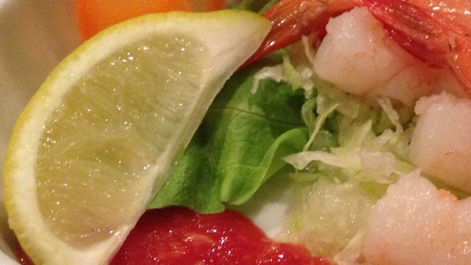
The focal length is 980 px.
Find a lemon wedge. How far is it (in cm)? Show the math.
Location: (115, 134)
Edge pixels: (24, 249), (225, 10)
Size in pixels = √((225 − 24)² + (249 − 10)²) = 312 px
True size ≈ 5.2 cm
Distance = focal length × true size ÷ size in pixels = 980 × 5.2 ÷ 312 = 16.3 cm
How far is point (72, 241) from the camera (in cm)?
15.7
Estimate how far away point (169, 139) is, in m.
0.170
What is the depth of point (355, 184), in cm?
18.0
